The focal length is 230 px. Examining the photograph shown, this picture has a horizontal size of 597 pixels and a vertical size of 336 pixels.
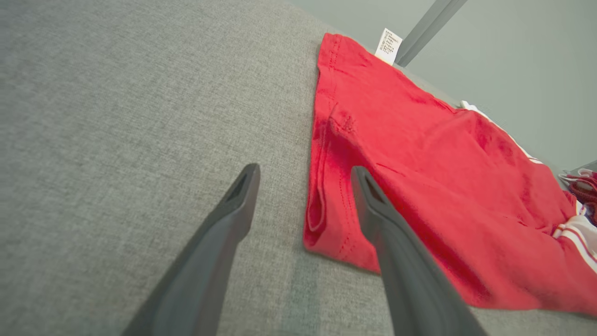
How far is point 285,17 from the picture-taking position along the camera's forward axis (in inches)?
9.30

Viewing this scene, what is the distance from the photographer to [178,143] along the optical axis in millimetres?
117

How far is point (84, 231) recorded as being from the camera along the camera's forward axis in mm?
85

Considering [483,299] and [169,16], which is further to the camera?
[169,16]

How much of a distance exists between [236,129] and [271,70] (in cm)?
6.8

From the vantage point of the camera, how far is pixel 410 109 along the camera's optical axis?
23.0cm

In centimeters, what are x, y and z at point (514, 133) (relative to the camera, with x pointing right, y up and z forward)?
(75.1, 9.2, 76.5)

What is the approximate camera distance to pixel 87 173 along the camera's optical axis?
95 millimetres

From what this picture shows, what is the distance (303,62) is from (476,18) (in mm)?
583

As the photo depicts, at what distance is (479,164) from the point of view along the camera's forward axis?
224 mm

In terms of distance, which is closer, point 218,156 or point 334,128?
point 218,156

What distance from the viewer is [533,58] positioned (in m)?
0.567

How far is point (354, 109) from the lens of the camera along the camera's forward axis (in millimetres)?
187

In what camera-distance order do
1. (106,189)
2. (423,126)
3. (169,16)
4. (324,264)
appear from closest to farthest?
(106,189), (324,264), (169,16), (423,126)

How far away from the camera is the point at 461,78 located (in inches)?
25.16

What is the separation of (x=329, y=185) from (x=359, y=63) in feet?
0.481

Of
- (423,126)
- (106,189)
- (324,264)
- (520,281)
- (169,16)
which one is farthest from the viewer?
(423,126)

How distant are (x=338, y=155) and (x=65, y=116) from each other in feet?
0.472

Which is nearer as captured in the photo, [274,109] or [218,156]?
[218,156]

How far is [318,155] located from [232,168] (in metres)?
0.054

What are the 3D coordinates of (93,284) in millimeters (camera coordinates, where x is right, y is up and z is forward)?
(-76, -46, 79)

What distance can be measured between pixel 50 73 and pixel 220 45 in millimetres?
100

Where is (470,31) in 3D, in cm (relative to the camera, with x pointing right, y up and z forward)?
(42.5, 31.9, 54.4)
